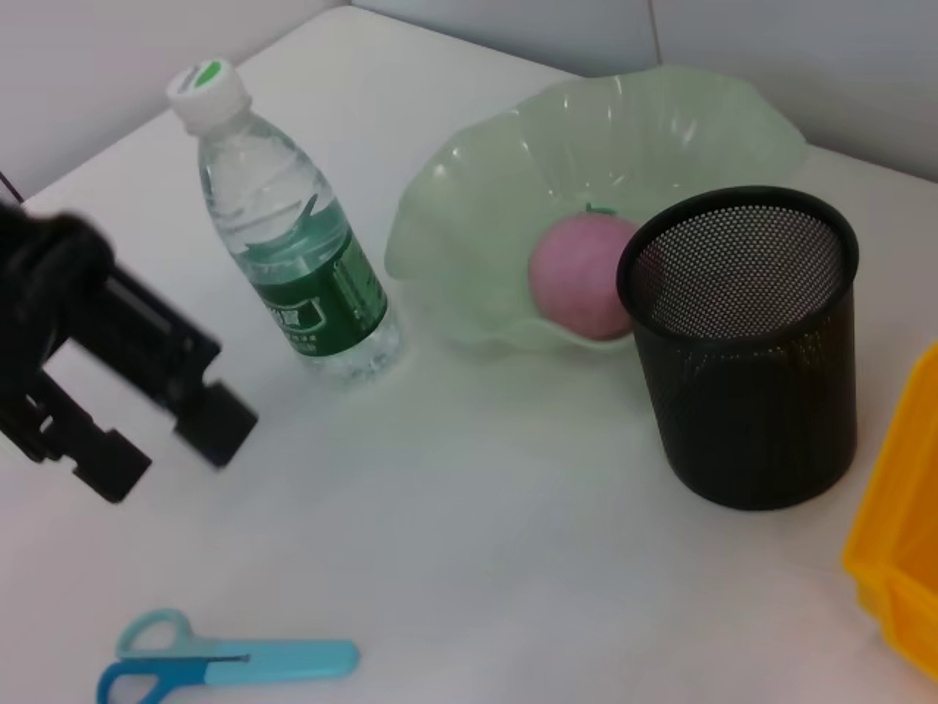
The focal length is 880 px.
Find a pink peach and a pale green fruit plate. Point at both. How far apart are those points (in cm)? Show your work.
Pink peach: pixel (575, 273), depth ≈ 42.0 cm
Pale green fruit plate: pixel (484, 176), depth ≈ 52.8 cm
Offset across the image ≈ 8.0 cm
Depth offset = 52.8 − 42.0 = 10.8 cm
Straight-line distance = √(offset across the image² + depth offset²) = √(8.0² + 10.8²) = 13.4 cm
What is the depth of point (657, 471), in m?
0.39
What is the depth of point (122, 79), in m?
0.81
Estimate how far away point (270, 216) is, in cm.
41.5
